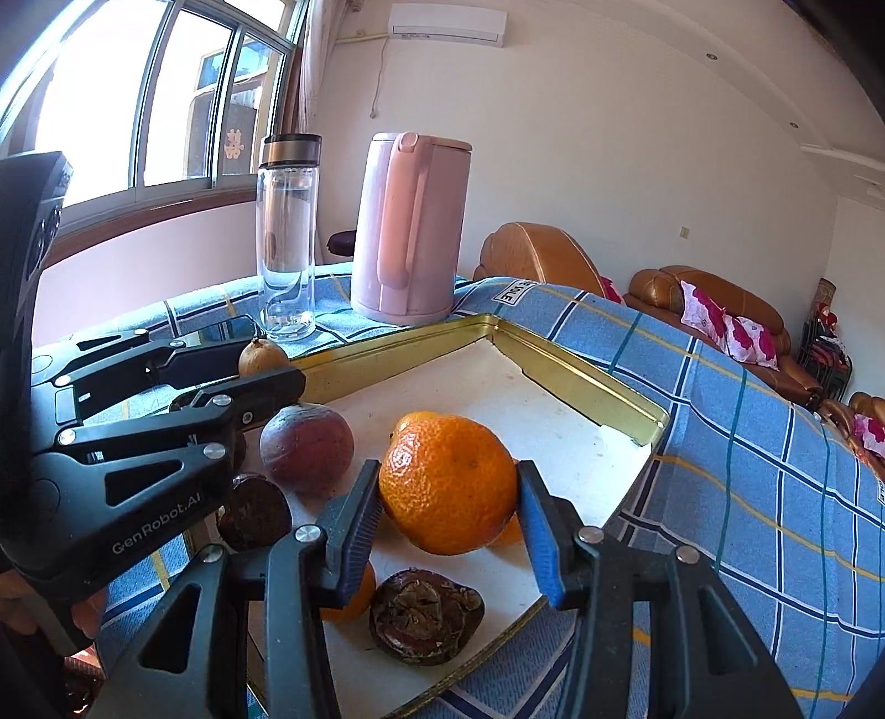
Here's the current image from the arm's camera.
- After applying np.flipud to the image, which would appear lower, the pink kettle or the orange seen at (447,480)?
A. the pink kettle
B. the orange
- A.
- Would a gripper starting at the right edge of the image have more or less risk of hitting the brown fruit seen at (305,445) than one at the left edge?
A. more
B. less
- B.
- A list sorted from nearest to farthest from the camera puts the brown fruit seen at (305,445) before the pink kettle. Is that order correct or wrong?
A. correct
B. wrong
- A.
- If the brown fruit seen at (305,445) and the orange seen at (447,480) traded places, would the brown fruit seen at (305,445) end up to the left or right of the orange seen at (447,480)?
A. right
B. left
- A.
